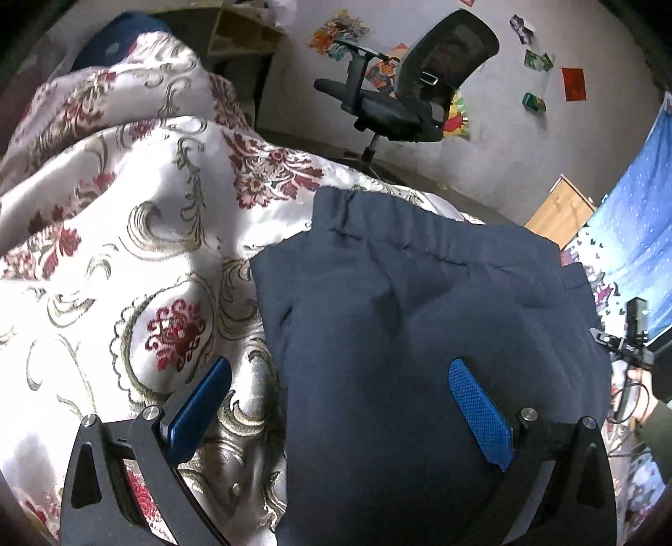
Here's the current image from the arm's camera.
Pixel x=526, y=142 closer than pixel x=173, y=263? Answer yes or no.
no
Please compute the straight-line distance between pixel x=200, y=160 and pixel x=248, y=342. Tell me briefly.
As the crow flies, pixel x=200, y=160 to pixel x=248, y=342 is 18.6 centimetres.
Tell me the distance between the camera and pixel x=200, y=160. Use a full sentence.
The distance from the camera to pixel x=200, y=160 comes out to 21.1 centimetres.
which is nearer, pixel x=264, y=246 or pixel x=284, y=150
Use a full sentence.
Of pixel x=264, y=246 and pixel x=284, y=150, the camera is closer to pixel x=264, y=246.
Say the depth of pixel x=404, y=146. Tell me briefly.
Pixel x=404, y=146 sits 165.2 centimetres from the camera.
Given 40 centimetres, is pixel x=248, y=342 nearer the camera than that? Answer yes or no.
yes
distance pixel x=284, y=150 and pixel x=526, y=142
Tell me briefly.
The distance separating pixel x=284, y=150 and pixel x=526, y=142 is roughly 222.1 centimetres.
